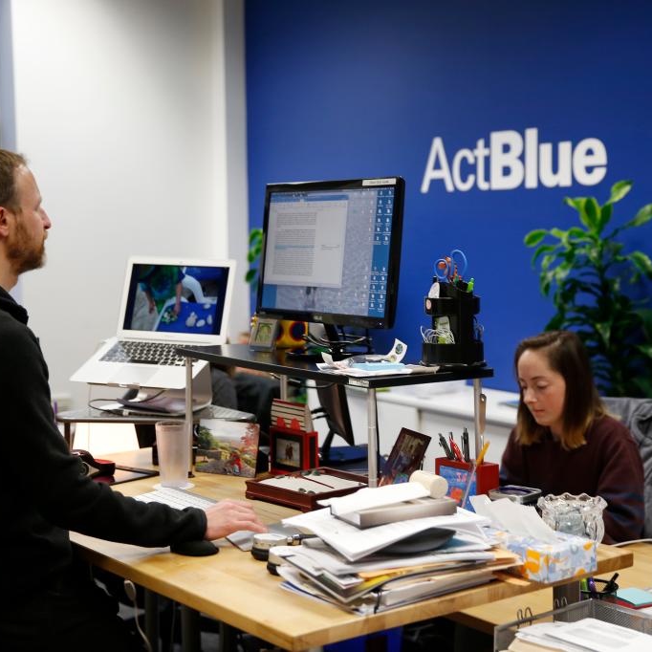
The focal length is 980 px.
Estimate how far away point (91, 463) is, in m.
2.568
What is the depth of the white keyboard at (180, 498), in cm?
226.2
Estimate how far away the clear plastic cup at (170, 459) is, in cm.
249.8
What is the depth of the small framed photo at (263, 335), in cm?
257.2
